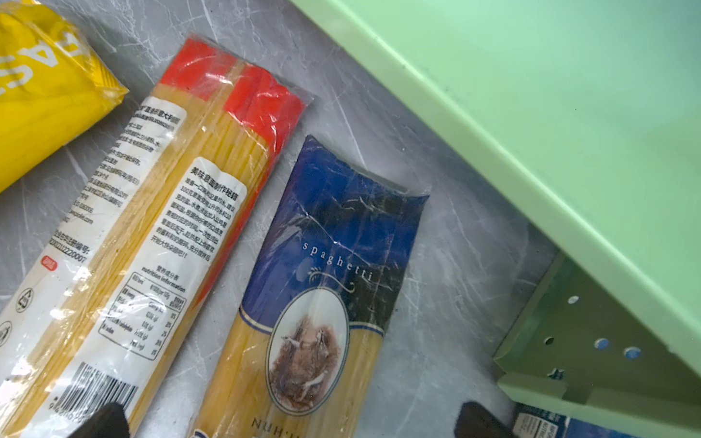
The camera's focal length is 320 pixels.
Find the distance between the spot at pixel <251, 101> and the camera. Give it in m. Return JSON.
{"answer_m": 0.181}
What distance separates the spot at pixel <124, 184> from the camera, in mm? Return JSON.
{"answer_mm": 147}
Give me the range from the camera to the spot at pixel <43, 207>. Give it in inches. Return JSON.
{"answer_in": 6.3}
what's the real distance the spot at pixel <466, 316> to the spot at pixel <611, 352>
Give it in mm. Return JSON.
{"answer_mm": 65}
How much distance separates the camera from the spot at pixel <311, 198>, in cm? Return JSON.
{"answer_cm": 17.4}
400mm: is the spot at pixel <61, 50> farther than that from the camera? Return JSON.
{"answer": false}
